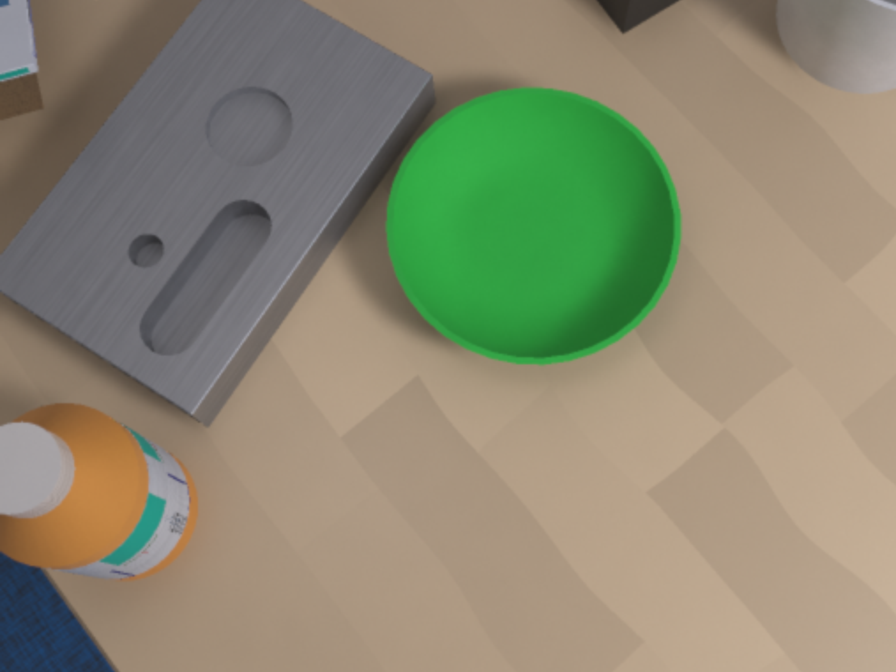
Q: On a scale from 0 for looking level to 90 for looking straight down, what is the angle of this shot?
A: 75°
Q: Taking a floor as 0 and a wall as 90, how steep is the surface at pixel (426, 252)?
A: 38°
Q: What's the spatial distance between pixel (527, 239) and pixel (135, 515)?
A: 8.3 inches
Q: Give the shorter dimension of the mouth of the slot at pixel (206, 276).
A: 1.0 inches
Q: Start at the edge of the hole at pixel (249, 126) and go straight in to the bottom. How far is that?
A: 0.2 inches
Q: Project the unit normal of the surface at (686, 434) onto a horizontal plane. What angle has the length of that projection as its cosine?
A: 90°
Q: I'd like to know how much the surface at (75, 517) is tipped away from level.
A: 57°
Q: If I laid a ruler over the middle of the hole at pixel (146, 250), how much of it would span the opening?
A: 0.6 inches
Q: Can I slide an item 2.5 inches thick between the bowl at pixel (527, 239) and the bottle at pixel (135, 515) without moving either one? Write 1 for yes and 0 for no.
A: 1
